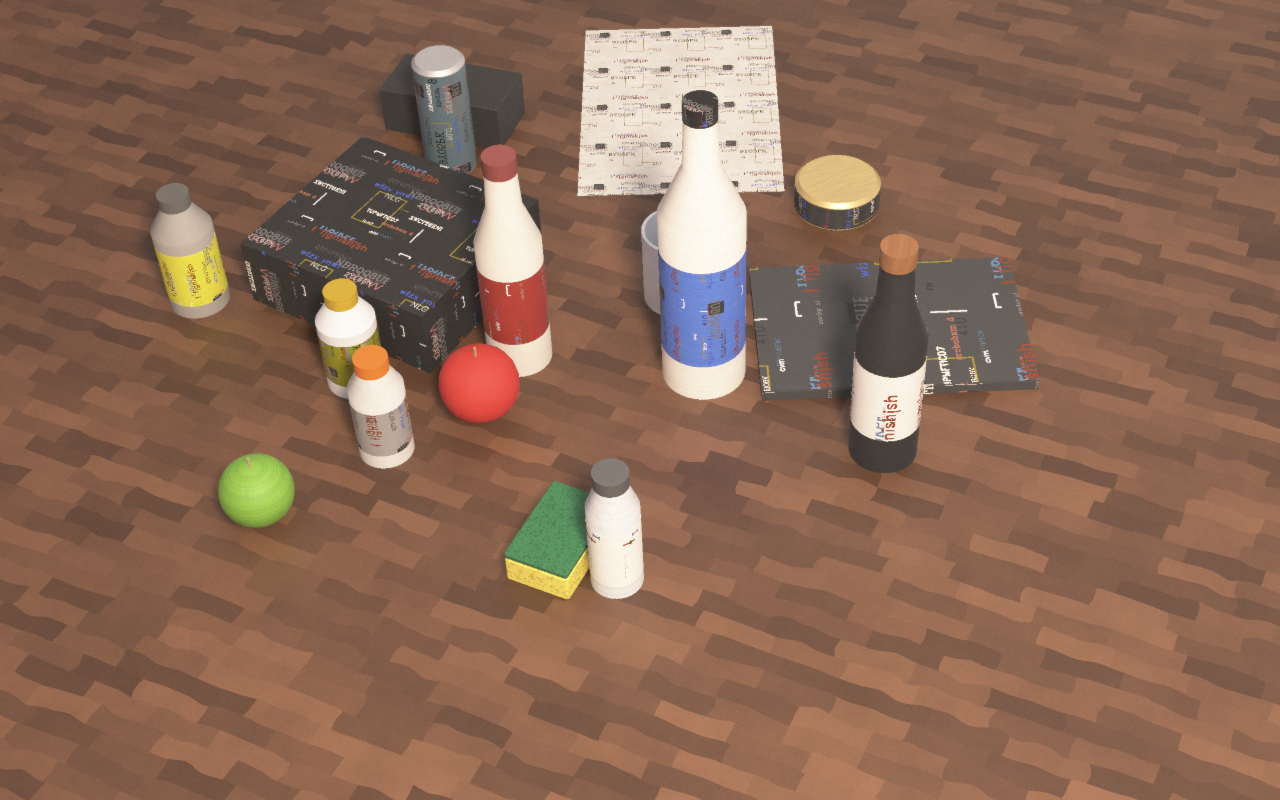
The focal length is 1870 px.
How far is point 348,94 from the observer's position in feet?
6.71

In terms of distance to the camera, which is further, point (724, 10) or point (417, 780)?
point (724, 10)

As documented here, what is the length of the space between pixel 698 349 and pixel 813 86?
1.632 ft

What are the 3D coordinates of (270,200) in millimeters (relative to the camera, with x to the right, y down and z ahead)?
(-378, -204, 1917)

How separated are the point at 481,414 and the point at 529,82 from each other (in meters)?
0.54

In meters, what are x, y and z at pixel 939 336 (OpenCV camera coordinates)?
(0.276, -0.058, 1.723)

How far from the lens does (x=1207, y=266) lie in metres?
1.80

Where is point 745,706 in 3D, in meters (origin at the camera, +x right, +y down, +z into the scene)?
(0.082, 0.237, 1.451)

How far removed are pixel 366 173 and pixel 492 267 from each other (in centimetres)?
26.1

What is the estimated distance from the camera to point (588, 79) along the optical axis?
2048 mm

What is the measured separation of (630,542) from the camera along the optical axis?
1.49 metres

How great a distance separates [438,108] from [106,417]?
0.45 meters

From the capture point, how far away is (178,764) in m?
1.43

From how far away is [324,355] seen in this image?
1.68 metres

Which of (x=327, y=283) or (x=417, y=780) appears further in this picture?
(x=327, y=283)

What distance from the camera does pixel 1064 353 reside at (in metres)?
1.72

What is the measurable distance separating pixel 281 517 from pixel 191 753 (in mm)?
231

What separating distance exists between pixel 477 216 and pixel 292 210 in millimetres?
179

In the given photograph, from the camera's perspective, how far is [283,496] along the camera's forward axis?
5.160ft

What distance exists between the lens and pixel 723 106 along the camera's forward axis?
2.00m

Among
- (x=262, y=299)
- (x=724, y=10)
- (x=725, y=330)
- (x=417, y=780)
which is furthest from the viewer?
(x=724, y=10)

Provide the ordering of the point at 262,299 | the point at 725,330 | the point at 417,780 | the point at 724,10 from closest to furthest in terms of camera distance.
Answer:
the point at 417,780, the point at 725,330, the point at 262,299, the point at 724,10

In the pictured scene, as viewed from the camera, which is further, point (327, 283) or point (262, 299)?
point (262, 299)
